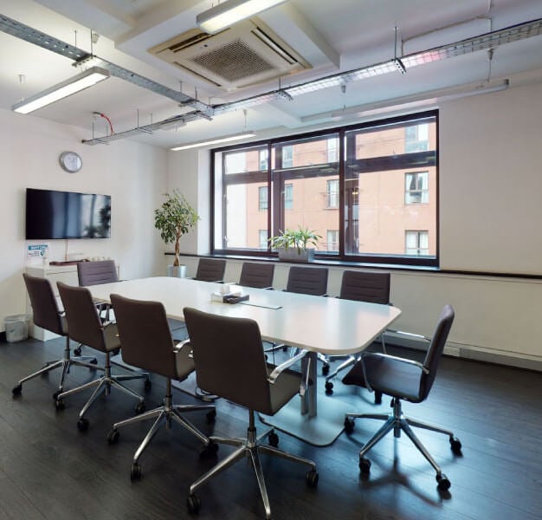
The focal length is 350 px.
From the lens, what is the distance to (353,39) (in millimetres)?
2785

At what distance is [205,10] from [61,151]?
3773 mm

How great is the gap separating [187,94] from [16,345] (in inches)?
142

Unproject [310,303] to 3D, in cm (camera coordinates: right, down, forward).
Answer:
(34, 38, 296)

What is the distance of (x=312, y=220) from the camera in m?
5.25

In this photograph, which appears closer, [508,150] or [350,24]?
[350,24]

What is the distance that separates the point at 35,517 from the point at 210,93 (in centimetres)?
349

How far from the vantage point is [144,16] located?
2.42 m

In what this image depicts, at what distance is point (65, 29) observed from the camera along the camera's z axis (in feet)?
8.71

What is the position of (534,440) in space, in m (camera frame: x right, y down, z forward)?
(1.79, 1.23, 2.35)

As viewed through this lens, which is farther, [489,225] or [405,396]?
[489,225]

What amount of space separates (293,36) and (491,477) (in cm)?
315

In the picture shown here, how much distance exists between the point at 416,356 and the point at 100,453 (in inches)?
128

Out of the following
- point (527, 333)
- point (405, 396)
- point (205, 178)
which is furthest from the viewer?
point (205, 178)

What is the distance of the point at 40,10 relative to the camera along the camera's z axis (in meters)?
2.42

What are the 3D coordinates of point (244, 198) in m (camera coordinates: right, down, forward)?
(-0.47, -1.08, 6.09)

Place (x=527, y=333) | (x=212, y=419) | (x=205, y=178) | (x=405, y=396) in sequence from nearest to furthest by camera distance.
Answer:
1. (x=405, y=396)
2. (x=212, y=419)
3. (x=527, y=333)
4. (x=205, y=178)

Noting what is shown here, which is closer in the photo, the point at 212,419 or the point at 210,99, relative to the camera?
the point at 212,419

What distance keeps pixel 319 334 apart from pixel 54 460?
1.81 metres

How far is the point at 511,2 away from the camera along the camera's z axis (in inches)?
92.4

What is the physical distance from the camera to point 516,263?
3594 millimetres

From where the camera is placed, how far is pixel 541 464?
2.12 meters

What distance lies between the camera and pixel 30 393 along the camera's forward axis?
299 cm
